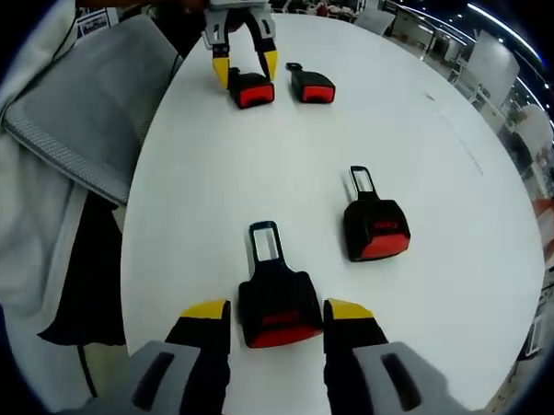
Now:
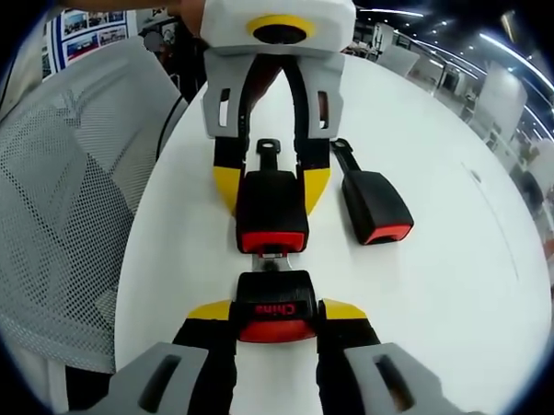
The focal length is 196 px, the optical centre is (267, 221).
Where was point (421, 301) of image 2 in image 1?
[351, 134]
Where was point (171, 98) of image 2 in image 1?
[172, 56]
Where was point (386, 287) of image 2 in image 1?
[318, 122]
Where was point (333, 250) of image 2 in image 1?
[280, 106]
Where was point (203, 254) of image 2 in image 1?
[202, 114]
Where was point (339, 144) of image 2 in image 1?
[290, 66]
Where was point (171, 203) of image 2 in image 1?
[181, 101]
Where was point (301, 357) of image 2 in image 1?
[259, 147]
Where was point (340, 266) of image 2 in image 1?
[284, 111]
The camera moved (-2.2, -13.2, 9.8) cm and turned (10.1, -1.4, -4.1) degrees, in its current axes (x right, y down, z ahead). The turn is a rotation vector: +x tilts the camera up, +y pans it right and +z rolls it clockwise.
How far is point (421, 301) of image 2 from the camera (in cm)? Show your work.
Match in image 1: (351, 134)
Lens distortion: too large to triangulate
Depth by eye ≈ 12.2 cm
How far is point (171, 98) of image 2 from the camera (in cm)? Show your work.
Match in image 1: (172, 56)
Lens distortion: too large to triangulate
Depth by eye ≈ 27.9 cm
